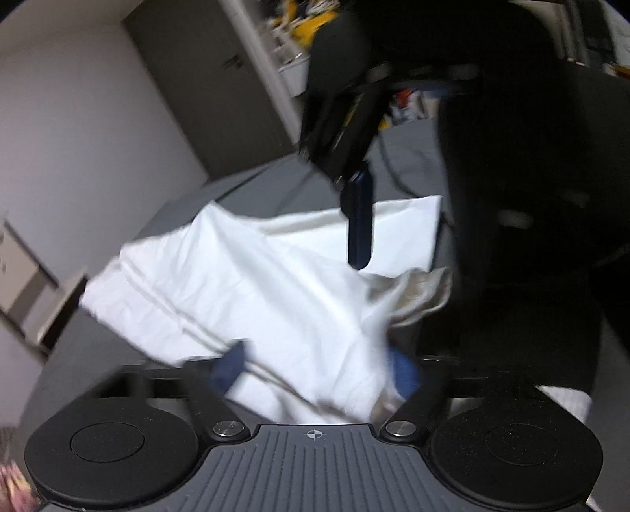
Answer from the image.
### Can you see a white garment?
Yep

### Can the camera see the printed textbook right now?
Nope

